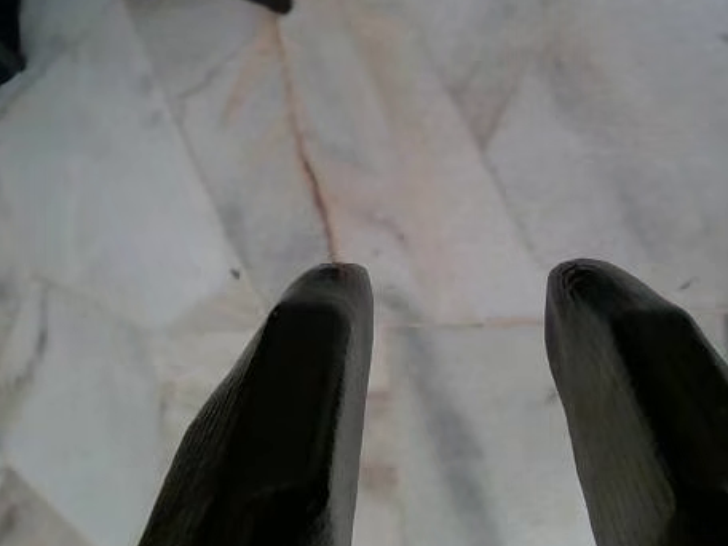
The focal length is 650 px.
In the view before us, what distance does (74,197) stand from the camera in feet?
2.94

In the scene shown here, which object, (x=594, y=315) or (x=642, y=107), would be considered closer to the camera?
(x=594, y=315)

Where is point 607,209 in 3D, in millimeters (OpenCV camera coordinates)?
(236, -61, 605)

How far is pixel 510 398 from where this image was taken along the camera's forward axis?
2.141 feet

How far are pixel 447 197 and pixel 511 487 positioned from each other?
304 millimetres

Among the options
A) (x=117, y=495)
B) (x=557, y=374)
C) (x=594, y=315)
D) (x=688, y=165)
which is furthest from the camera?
(x=117, y=495)

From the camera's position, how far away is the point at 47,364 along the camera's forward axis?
0.92 meters

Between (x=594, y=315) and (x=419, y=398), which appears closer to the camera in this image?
(x=594, y=315)

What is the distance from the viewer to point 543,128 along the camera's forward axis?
2.048 ft

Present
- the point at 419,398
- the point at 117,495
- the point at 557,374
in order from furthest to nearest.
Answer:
the point at 117,495, the point at 419,398, the point at 557,374

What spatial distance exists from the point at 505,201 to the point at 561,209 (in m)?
0.06

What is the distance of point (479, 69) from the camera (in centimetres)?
64.7

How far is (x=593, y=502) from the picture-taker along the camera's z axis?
0.08 meters

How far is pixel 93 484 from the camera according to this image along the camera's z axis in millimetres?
890

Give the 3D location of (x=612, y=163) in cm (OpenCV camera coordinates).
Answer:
(24.0, -10.6, 60.1)

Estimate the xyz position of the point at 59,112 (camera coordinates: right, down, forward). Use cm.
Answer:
(-41.6, -22.2, 90.4)

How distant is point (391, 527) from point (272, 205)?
1.255ft

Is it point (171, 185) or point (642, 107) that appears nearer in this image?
point (642, 107)

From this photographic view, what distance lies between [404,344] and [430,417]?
81 millimetres

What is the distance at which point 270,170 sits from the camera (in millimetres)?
760

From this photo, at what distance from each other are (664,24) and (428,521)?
1.814 ft

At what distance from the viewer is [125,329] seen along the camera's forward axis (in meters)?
0.86

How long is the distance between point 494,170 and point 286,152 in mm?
247
